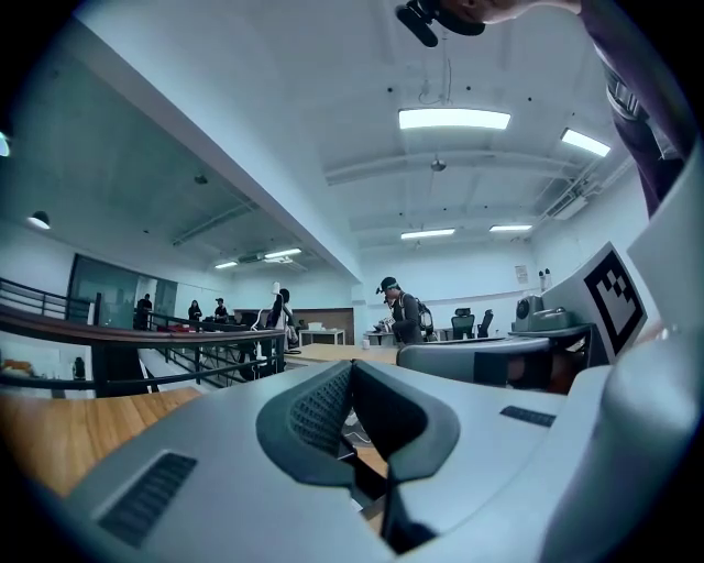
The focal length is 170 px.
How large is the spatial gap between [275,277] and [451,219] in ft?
20.694

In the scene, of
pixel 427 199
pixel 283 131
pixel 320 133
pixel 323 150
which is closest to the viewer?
pixel 283 131

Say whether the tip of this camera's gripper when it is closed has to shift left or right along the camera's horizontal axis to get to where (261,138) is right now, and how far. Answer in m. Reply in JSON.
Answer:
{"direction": "left", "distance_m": 0.898}

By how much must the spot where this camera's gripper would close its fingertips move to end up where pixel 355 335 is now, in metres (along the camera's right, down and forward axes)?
(0.085, 1.752, 5.041)

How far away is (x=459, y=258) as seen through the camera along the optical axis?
16.314ft

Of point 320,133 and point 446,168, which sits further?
point 446,168

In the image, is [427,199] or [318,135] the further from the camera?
[427,199]

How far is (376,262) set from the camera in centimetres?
554.4

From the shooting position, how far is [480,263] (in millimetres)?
4789

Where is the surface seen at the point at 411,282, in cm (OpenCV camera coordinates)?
(189.4, 8.7, 518.8)

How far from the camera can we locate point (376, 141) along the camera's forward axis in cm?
229.8

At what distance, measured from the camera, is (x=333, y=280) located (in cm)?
581.3

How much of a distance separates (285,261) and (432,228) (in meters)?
4.554

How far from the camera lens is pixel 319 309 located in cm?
570.2

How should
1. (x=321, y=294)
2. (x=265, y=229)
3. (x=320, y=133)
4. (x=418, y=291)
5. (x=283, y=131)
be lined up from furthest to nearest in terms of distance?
1. (x=321, y=294)
2. (x=418, y=291)
3. (x=265, y=229)
4. (x=320, y=133)
5. (x=283, y=131)

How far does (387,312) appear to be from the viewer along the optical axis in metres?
5.166

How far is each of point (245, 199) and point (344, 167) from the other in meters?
2.175

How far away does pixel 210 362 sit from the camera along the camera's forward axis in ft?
8.094

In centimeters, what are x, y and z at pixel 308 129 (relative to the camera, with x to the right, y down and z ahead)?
(-67.9, -230.6, 200.1)

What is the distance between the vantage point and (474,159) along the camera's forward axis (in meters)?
2.338

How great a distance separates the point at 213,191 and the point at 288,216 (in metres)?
2.712

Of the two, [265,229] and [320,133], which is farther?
[265,229]

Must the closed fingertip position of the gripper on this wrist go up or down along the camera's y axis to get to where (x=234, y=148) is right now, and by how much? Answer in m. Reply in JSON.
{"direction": "up", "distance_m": 1.064}

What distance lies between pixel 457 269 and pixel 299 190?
511.7cm

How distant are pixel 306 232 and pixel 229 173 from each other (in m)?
1.198

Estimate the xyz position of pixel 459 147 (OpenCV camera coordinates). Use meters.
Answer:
(1.921, -2.384, 2.248)

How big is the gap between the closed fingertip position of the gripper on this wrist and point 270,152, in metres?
2.031
